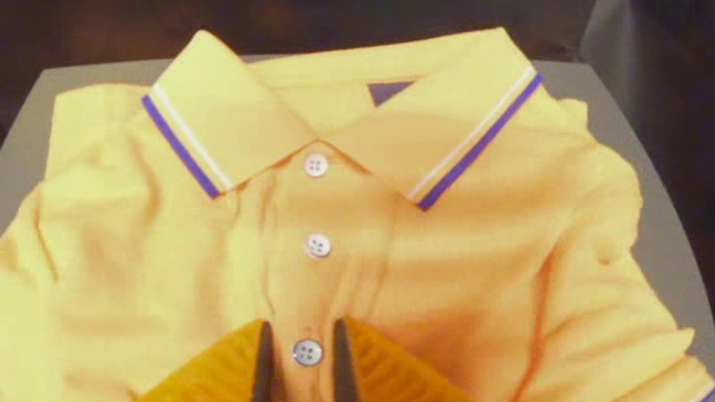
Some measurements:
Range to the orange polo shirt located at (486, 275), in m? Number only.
0.134
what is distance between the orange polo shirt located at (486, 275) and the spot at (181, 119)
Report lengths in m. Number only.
0.123
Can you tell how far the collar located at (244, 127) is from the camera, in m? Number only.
0.148
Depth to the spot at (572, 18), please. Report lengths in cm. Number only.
53.2
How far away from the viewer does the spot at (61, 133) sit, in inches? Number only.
6.0
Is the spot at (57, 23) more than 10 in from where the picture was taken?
Yes
